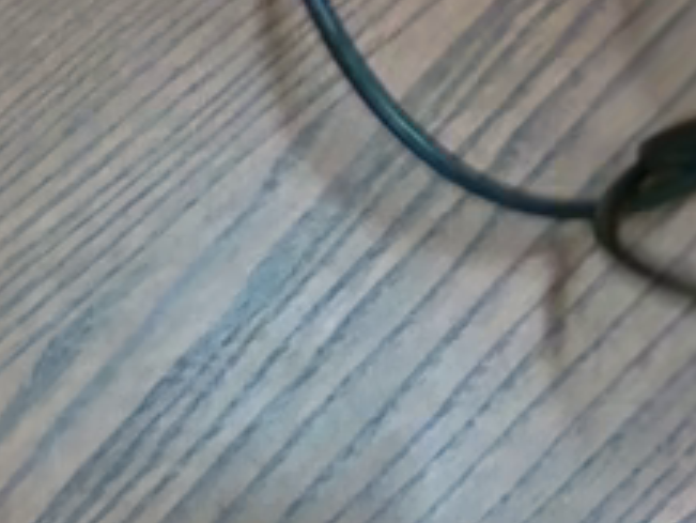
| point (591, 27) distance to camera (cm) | 26.3 |
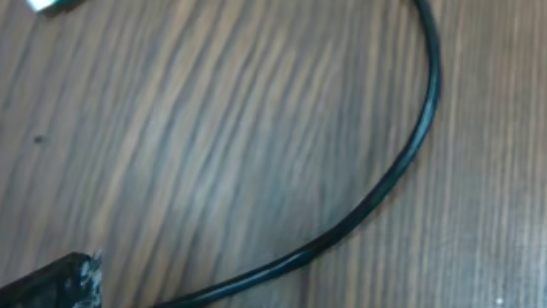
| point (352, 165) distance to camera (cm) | 18.8 |
